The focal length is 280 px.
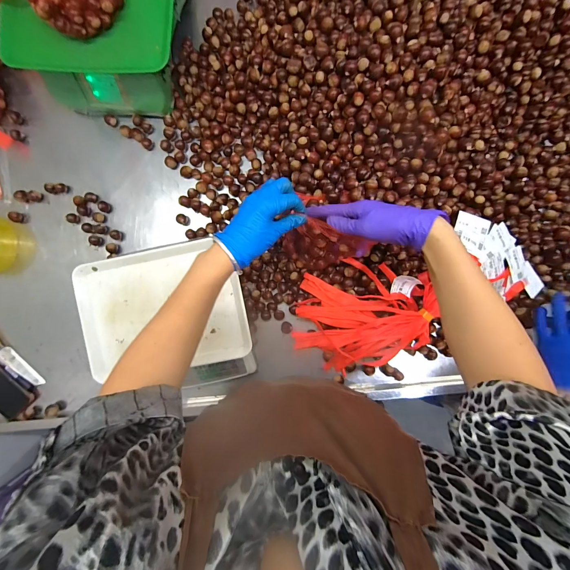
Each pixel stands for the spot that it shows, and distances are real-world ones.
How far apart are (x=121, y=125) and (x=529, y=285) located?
849 millimetres

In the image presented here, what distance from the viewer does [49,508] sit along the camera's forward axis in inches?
7.36

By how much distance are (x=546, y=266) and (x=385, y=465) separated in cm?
54.1

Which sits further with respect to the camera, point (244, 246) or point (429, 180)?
point (429, 180)

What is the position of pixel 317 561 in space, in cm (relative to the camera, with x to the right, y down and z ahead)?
(1.9, 16.4, 16.9)

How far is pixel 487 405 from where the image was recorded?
30.1 centimetres

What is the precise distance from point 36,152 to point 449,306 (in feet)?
2.71

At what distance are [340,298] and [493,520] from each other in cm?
36.2

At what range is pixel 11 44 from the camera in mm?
466

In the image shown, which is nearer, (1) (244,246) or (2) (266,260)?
(1) (244,246)

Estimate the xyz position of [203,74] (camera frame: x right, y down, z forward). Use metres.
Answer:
(-0.160, -0.413, 0.557)

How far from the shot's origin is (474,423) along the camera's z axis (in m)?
0.28

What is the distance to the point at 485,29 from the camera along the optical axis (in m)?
0.49

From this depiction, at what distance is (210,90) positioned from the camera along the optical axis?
0.54 meters

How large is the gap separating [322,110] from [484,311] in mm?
427

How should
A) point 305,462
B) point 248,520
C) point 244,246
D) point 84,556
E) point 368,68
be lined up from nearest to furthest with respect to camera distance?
1. point 84,556
2. point 248,520
3. point 305,462
4. point 244,246
5. point 368,68

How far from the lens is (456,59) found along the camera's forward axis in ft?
1.55

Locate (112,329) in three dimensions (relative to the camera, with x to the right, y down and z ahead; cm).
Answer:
(-30.4, 7.8, 50.1)

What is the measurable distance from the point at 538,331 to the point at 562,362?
0.191ft

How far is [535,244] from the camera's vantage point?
53.1 centimetres

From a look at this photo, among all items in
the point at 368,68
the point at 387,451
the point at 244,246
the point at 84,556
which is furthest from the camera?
the point at 368,68

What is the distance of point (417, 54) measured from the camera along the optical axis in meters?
0.47

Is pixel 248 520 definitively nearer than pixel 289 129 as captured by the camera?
Yes
